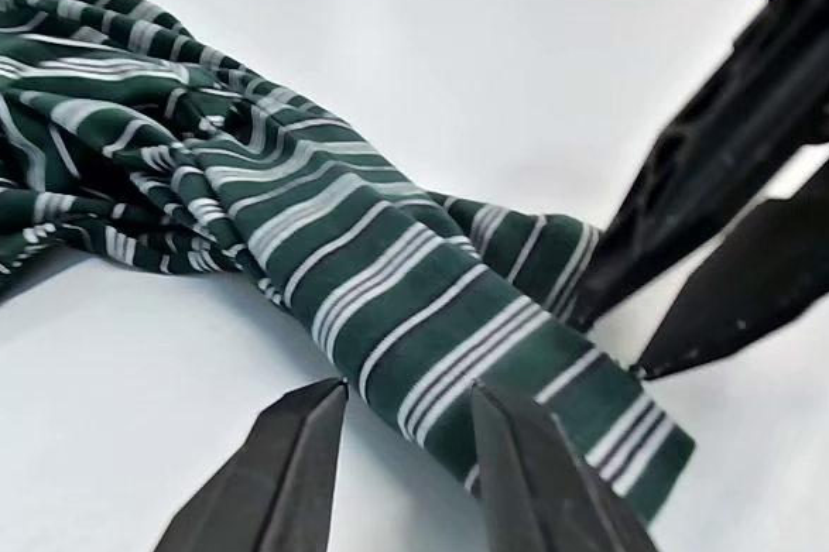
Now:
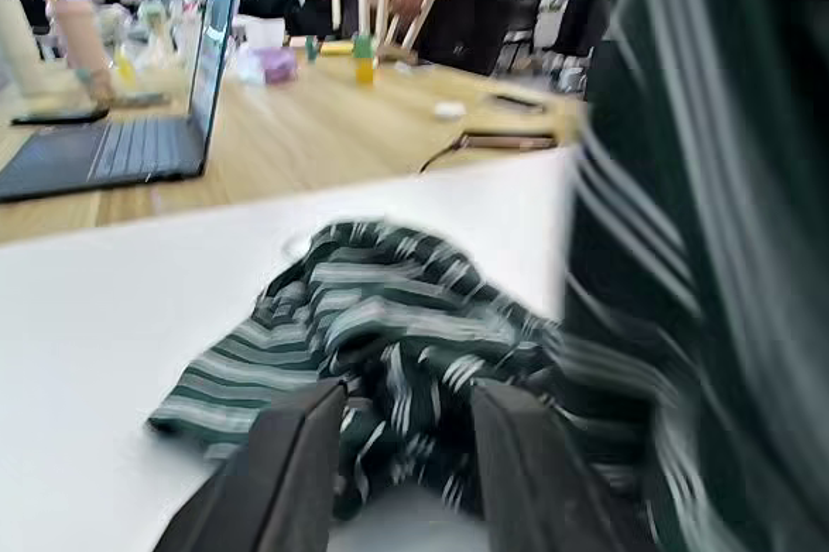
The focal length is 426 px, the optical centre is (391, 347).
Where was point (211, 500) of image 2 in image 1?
on the gripper
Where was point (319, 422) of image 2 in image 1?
on the gripper
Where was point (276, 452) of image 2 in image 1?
on the gripper
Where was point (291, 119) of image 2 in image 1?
out of view
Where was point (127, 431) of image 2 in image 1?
out of view
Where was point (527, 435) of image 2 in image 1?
on the gripper
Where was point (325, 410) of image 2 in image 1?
on the gripper
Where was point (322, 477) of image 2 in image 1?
on the gripper
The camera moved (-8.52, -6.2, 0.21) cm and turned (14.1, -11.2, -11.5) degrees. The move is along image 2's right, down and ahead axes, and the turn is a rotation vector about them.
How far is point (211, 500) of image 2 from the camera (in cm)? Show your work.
Same point in image 1: it moves with the camera, so can't triangulate
Estimated depth ≈ 6.1 cm
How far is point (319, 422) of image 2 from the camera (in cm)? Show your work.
Same point in image 1: it moves with the camera, so can't triangulate
Estimated depth ≈ 7.7 cm
